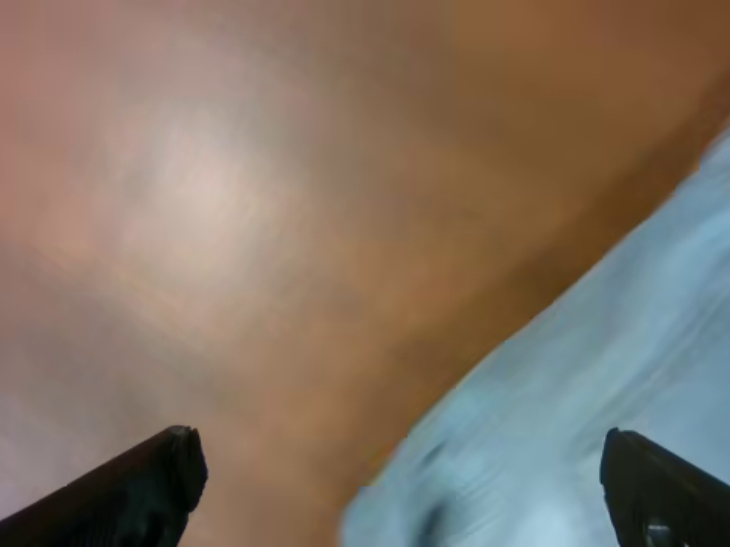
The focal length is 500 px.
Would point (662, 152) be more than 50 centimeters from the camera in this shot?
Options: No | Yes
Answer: No
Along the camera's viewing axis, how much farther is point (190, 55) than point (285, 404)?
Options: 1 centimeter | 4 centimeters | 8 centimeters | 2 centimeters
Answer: 4 centimeters
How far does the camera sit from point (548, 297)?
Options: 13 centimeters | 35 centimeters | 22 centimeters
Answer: 22 centimeters
